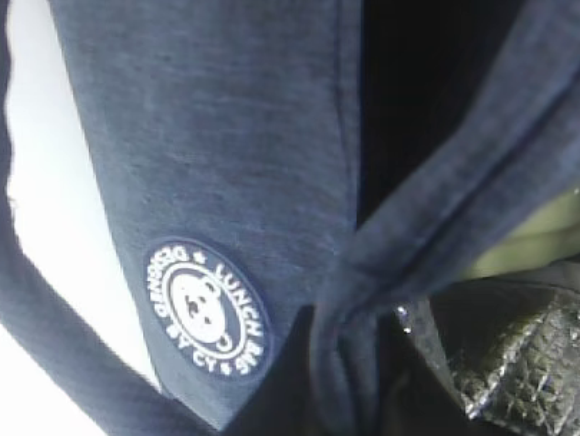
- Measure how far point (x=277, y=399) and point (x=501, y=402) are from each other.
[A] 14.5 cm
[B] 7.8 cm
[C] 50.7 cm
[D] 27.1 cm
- [A] 14.5 cm
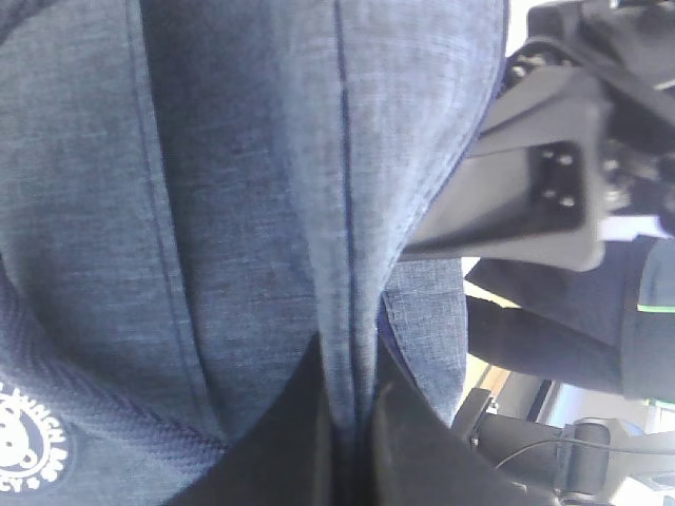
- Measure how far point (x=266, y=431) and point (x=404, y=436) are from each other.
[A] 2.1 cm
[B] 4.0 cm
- [A] 2.1 cm
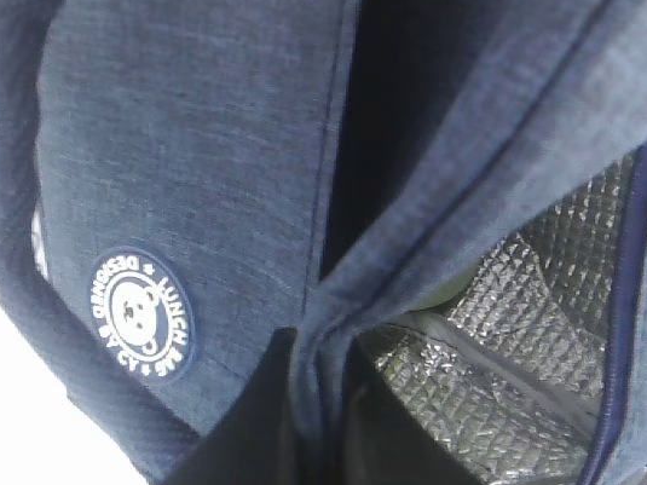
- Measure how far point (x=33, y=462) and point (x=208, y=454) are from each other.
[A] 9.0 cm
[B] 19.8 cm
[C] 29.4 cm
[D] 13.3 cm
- [B] 19.8 cm
